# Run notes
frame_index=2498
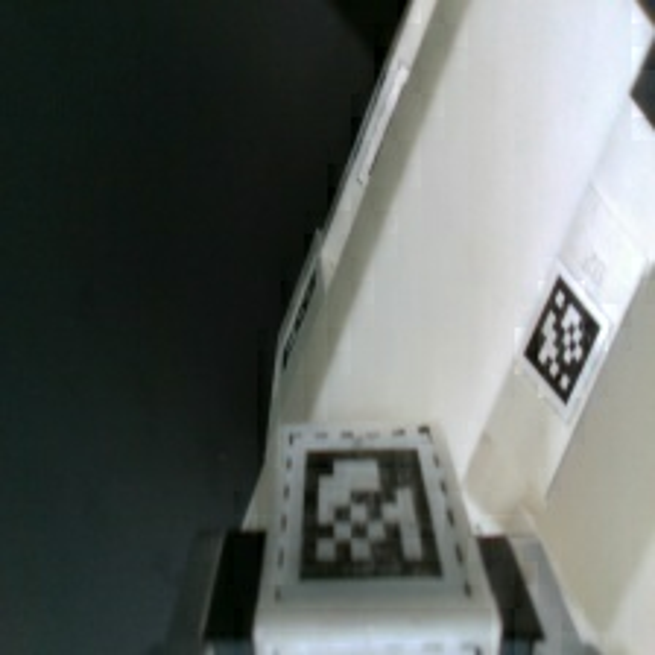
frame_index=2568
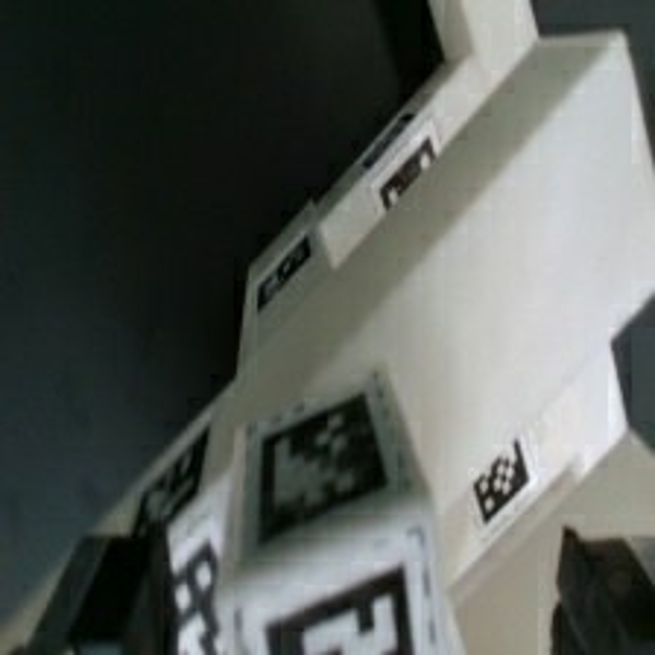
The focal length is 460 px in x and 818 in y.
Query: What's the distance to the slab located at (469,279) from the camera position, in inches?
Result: Somewhere near 3.7 in.
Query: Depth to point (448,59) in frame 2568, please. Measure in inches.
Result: Close to 7.1 in.
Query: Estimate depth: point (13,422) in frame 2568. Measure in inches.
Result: Depth: 7.4 in.
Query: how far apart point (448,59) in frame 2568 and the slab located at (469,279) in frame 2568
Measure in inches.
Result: They're about 4.0 in apart.
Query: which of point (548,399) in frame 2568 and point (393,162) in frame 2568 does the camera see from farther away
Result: I think point (393,162) in frame 2568.
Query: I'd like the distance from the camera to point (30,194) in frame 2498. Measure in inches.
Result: 7.1 in from the camera.
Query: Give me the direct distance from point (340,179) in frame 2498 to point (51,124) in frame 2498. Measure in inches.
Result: approx 4.4 in
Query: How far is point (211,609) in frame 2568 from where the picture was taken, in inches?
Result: About 3.9 in.
